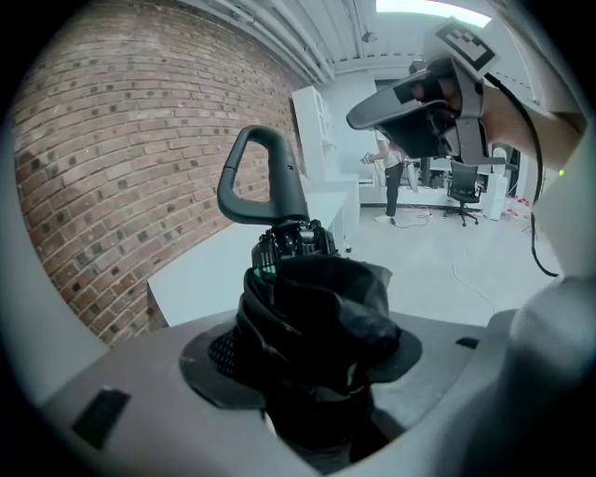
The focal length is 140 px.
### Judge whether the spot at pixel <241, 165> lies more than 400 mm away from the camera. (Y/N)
Y

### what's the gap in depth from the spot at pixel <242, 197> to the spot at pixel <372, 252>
about 609 mm

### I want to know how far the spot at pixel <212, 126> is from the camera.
about 629 mm

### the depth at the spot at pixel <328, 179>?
about 1662 mm

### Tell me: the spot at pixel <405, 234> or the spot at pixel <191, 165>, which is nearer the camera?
the spot at pixel <191, 165>

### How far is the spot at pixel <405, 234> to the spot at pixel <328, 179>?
about 1320 mm

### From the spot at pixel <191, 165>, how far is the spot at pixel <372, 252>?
about 1788 mm

